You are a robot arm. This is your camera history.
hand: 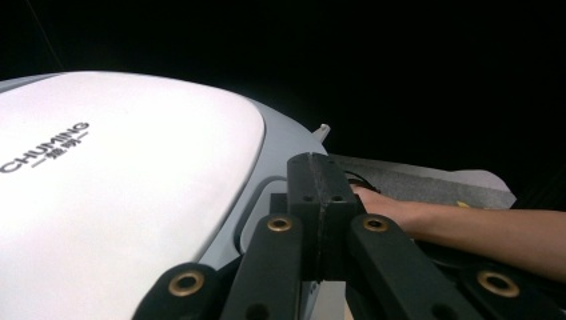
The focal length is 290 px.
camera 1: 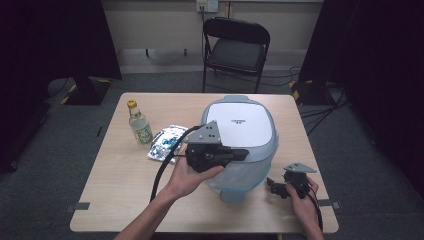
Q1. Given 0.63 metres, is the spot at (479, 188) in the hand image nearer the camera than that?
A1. no

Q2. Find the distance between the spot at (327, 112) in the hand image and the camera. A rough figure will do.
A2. about 1.2 metres

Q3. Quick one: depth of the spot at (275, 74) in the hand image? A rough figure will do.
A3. about 1.1 metres

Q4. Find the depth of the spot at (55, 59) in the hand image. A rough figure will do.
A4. about 1.2 metres

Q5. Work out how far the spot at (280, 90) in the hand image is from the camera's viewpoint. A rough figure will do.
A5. about 1.2 metres

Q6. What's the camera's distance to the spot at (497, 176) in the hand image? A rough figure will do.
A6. about 1.3 metres

